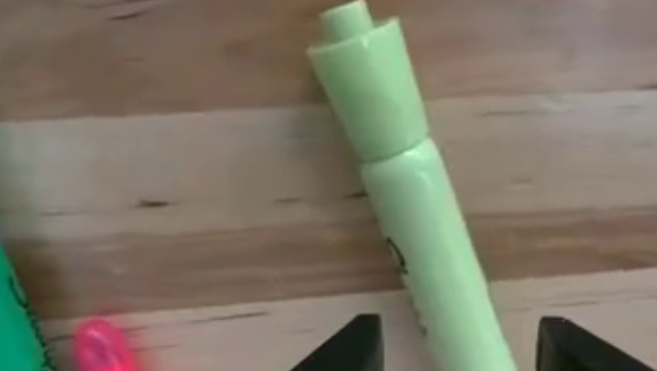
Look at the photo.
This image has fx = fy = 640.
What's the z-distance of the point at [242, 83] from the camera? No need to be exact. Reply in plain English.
The point at [242, 83] appears at a camera distance of 14cm.
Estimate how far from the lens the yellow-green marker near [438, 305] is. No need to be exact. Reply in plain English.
From where the picture was taken, the yellow-green marker near [438, 305] is about 13cm away.
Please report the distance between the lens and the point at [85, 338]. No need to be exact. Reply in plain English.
The point at [85, 338] sits 15cm from the camera.
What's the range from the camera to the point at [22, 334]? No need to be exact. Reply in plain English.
Relative to the camera, the point at [22, 334] sits at a depth of 14cm.
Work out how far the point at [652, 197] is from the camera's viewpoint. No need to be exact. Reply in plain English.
The point at [652, 197] has a depth from the camera of 15cm.
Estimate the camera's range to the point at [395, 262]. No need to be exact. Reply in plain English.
Measured from the camera, the point at [395, 262] is 14cm away.
